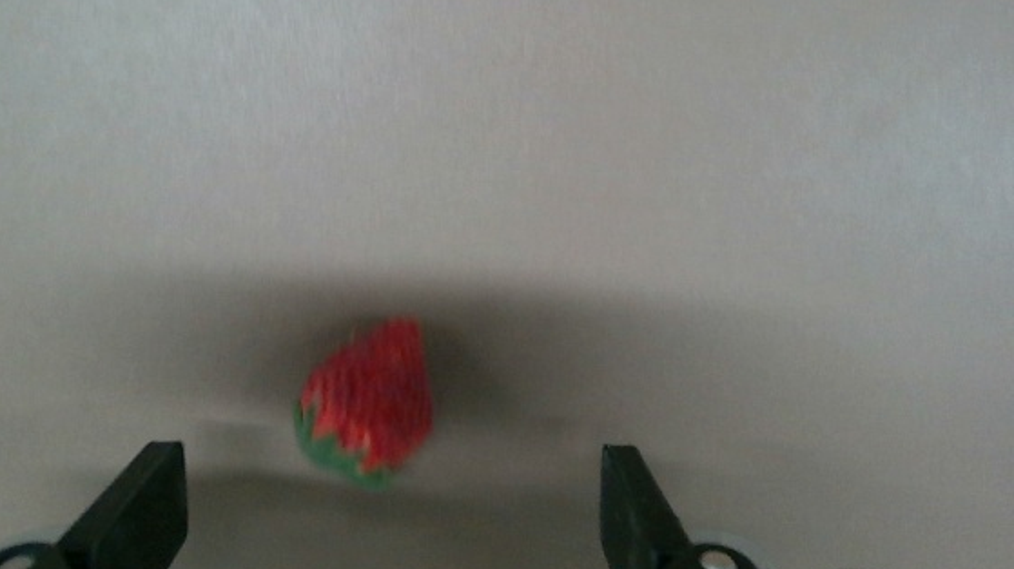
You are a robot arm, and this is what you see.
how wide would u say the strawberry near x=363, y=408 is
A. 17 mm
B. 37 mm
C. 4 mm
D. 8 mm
B. 37 mm

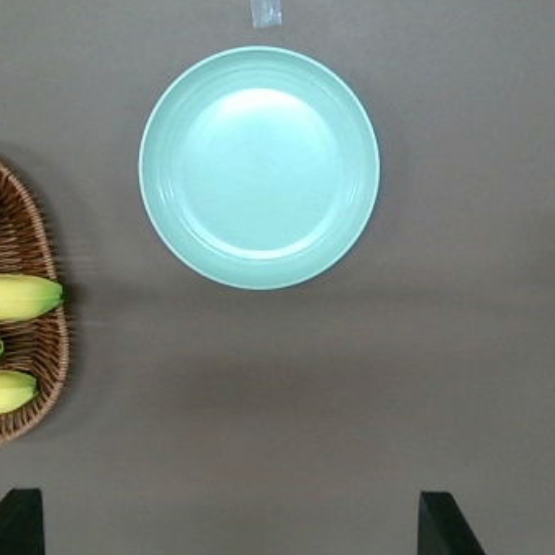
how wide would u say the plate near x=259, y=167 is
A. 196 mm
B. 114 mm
A. 196 mm

